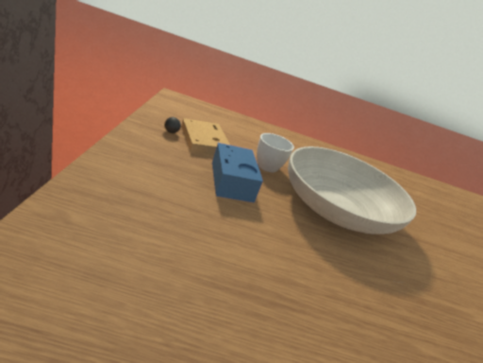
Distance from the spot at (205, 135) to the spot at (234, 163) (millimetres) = 159 mm
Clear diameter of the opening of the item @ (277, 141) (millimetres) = 72 mm
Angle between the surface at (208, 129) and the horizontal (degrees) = 1°
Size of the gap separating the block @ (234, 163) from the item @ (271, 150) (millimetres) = 29 mm
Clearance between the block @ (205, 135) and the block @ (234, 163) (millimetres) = 35 mm
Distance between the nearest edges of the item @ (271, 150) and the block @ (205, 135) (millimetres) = 54 mm
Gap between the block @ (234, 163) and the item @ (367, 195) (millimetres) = 60 mm
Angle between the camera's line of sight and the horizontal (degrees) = 30°
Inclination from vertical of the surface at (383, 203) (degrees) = 53°
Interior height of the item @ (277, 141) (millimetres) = 56 mm
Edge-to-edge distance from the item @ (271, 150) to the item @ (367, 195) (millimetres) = 9 mm
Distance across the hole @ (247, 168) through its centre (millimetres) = 37 mm
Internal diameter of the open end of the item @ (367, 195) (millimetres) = 250 mm
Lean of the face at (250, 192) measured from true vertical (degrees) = 0°
